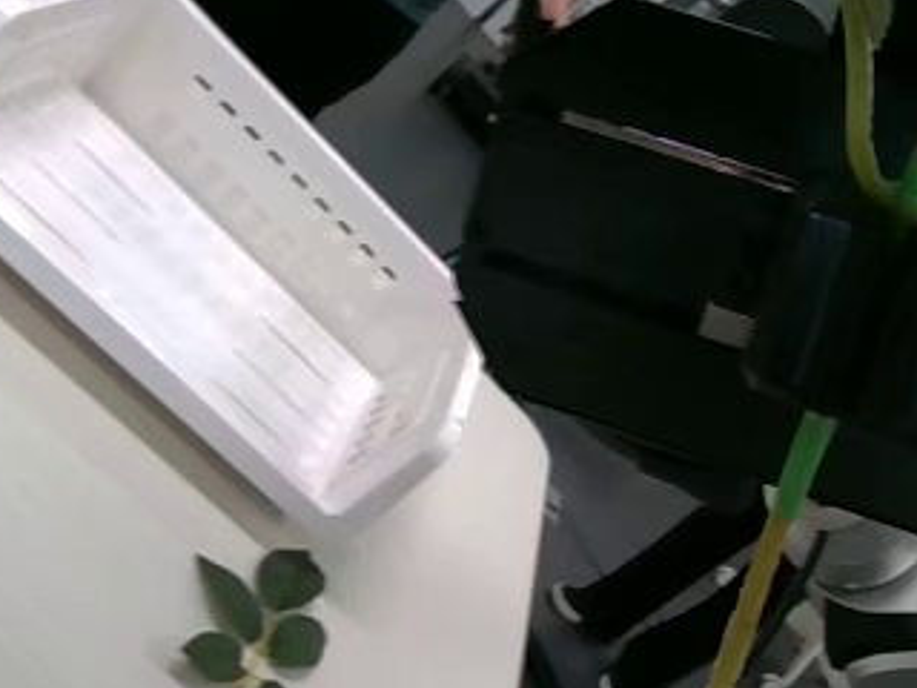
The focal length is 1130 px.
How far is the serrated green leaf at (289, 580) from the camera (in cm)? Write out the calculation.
True span ≈ 3.7 cm
Opposite edges: (280, 552), (298, 606)
Span in the image = √((298 - 280)² + (606 - 552)²) = 57 px
Depth = focal length · true span / span in the image = 1130 · 3.7 / 57 = 73.4 cm
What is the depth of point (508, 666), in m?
0.843
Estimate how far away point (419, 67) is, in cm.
457.0
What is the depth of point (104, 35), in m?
0.791
